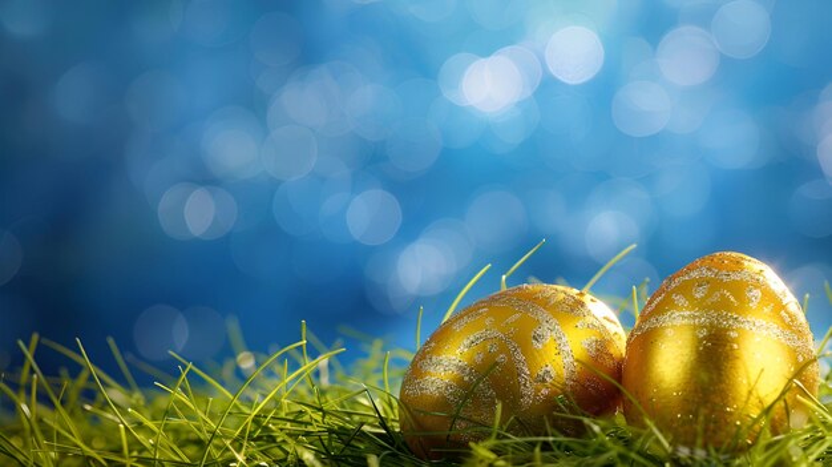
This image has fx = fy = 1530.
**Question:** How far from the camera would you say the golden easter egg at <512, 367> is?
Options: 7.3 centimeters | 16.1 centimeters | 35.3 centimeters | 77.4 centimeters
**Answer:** 35.3 centimeters

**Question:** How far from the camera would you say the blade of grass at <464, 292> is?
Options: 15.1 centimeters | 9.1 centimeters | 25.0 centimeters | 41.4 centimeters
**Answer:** 41.4 centimeters

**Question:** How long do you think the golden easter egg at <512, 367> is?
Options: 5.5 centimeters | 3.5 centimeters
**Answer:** 5.5 centimeters

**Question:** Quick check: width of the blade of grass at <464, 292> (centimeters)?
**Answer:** 0.2 centimeters.

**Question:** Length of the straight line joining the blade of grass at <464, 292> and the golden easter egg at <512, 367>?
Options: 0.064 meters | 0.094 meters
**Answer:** 0.064 meters

